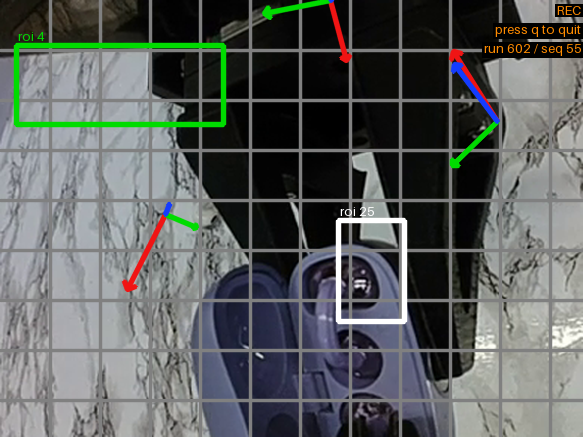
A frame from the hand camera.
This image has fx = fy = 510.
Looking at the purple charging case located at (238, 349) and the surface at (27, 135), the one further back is the surface at (27, 135).
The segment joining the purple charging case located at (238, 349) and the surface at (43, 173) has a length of 52 centimeters.
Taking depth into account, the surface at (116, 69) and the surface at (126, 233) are 20 centimeters apart.
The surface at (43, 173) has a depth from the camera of 53 centimeters.
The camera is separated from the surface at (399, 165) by 10 centimeters.
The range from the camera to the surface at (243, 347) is 10 centimeters.
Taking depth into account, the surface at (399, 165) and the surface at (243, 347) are 5 centimeters apart.
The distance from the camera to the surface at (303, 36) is 11 centimeters.
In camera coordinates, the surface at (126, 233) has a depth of 42 centimeters.
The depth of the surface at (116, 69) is 51 centimeters.
